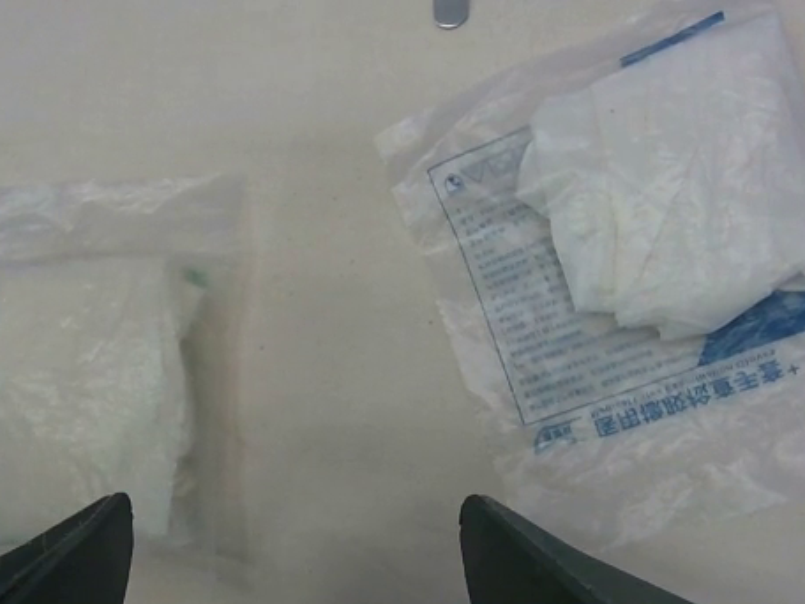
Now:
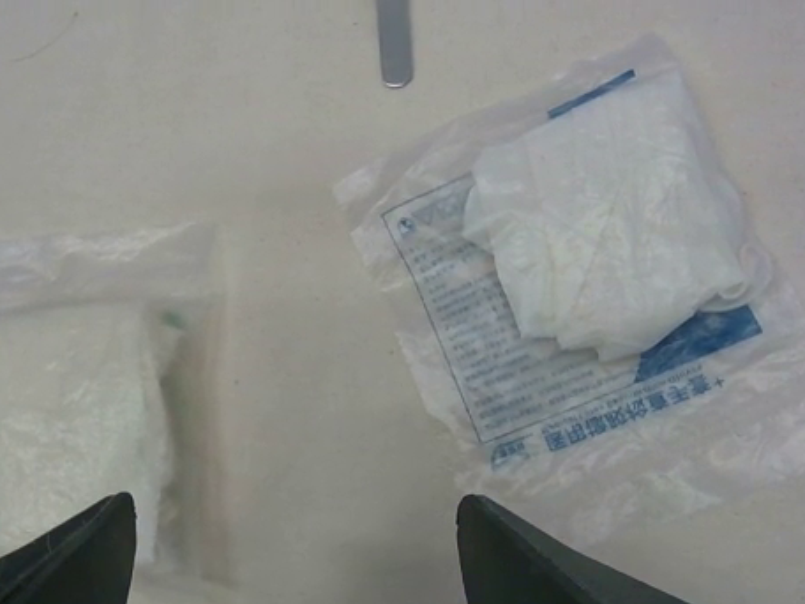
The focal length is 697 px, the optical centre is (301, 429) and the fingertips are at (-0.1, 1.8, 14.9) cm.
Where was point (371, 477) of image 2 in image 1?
[402, 456]
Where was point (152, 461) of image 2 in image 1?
[169, 429]
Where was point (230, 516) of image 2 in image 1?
[249, 489]
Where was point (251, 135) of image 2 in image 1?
[287, 78]
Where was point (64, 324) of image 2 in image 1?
[80, 278]
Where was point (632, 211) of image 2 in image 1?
[710, 174]
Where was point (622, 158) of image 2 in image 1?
[703, 113]
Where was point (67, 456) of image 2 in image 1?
[79, 420]
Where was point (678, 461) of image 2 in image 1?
[741, 454]
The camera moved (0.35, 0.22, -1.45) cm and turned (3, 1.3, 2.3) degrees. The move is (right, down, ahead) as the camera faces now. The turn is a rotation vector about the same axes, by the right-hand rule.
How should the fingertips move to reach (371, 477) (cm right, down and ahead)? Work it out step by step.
Match in image 1: (402, 456)
Lens distortion: small
Corrected for the turn = (402, 456) rotated by (-3, -1.3, -2.3) degrees = (388, 489)
Parallax in x = 388 - 371 = 17 px
Pixels from centre = 388 - 301 = 87 px
Depth = (focal length * move right - pixels from centre * move ahead) / parallax = (697 * 0.35 - 87 * (-1.45)) / 17 = (243.95 - (-126.15)) / 17 = 370.1 / 17 = 21.8 cm
Right of the camera = (x - centre x) * depth / focal length = (371 - 301) * 21.8 / 697 = 2.2 cm
Down from the camera = (y - centre y) * depth / focal length = (477 - 429) * 21.8 / 697 = 1.5 cm
Offset = (right, down, depth) - fingertips = (2.2, 1.5, 21.8) - (-0.1, 1.8, 14.9) = (2.3, -0.3, 6.9) cm
If I closed now, would that point be between the fingertips? no
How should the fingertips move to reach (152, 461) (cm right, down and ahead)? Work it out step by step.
Match in image 1: (169, 429)
Lens distortion: small
Corrected for the turn = (169, 429) rotated by (-3, -1.3, -2.3) degrees = (153, 471)
Parallax in y = 471 - 461 = 10 px
Pixels from centre = 471 - 429 = 42 px
Depth = (focal length * move down - pixels from centre * move ahead) / parallax = (697 * 0.22 - 42 * (-1.45)) / 10 = (153.34 - (-60.9)) / 10 = 214.24 / 10 = 21.4 cm
Right of the camera = (x - centre x) * depth / focal length = (152 - 301) * 21.4 / 697 = -4.6 cm
Down from the camera = (y - centre y) * depth / focal length = (461 - 429) * 21.4 / 697 = 1.0 cm
Offset = (right, down, depth) - fingertips = (-4.6, 1.0, 21.4) - (-0.1, 1.8, 14.9) = (-4.5, -0.8, 6.5) cm
If I closed now, would that point be between the fingertips? no
